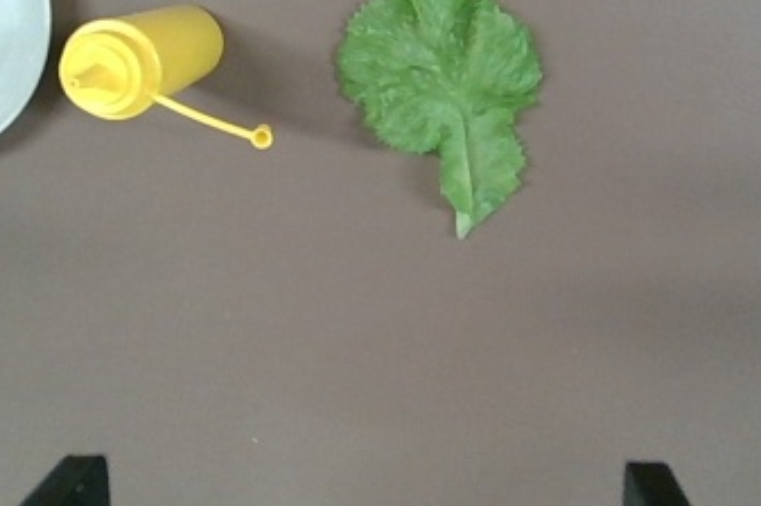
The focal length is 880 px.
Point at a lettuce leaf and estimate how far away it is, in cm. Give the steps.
Position in the image: (443, 77)
Endpoints: (386, 143), (525, 28)
Size in pixels = √((525 − 386)² + (143 − 28)²) = 180 px
Real size ≈ 10.9 cm
Depth = focal length × real size / size in pixels = 880 × 10.9 / 180 = 53.3 cm
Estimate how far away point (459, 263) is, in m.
0.58
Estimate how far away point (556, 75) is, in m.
0.55
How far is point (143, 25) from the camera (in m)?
0.42
